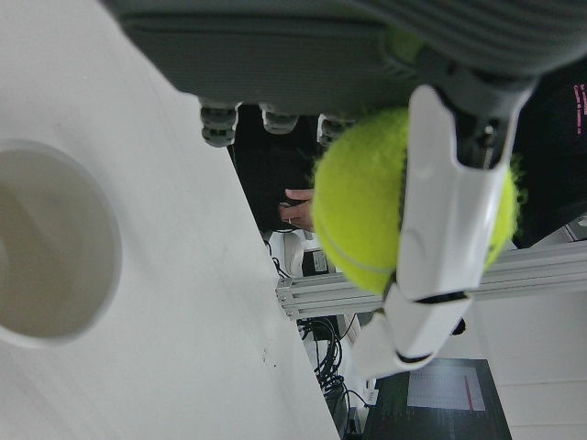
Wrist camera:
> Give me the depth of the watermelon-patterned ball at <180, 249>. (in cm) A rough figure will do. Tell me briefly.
This image doesn't seem to have a watermelon-patterned ball in it.
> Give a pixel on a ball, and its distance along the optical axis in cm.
<367, 197>, 11cm
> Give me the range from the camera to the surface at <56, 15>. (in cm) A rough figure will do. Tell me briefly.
Depth: 34cm.
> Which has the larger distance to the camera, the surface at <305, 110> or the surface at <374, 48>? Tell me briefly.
Probably the surface at <305, 110>.
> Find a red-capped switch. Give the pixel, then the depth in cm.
The camera can't see the red-capped switch from here.
